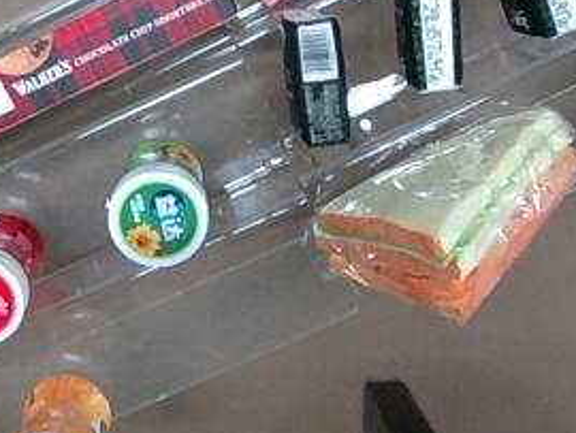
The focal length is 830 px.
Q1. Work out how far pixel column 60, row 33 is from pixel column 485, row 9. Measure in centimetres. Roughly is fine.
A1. 30 cm.

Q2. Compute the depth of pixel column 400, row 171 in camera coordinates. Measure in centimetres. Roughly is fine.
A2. 45 cm.

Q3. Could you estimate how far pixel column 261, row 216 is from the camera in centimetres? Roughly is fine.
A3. 61 cm.

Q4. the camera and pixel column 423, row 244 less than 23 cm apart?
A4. No.

